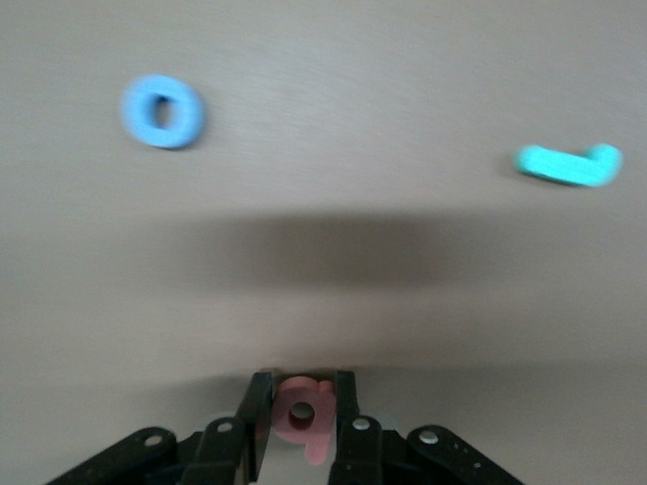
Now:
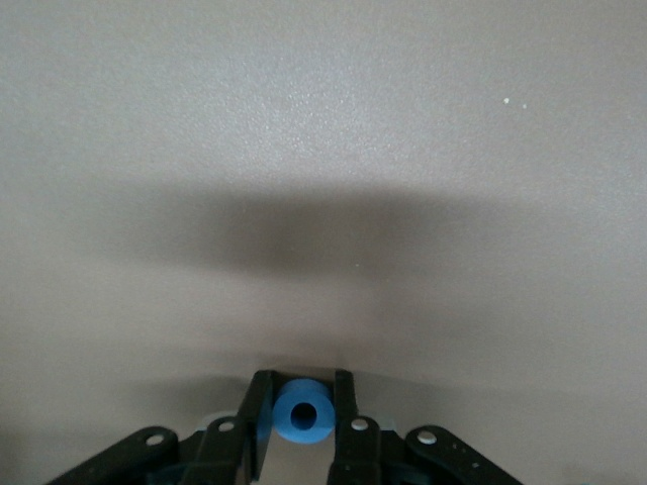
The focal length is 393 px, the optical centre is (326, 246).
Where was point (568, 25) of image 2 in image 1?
out of view
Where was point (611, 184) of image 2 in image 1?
out of view
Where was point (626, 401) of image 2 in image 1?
[539, 29]
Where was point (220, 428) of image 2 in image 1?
on the gripper
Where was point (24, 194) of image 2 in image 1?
out of view
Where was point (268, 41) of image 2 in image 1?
out of view
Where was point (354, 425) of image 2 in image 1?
on the gripper
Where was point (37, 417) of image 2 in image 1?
out of view
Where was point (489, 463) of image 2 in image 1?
on the gripper
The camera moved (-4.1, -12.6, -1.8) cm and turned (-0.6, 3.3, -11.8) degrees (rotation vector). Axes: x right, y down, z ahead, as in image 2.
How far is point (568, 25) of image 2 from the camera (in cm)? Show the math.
Match in image 1: out of view, so can't triangulate
Estimated depth ≈ 13.4 cm
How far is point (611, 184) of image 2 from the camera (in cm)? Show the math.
Match in image 1: out of view, so can't triangulate
Estimated depth ≈ 14.4 cm
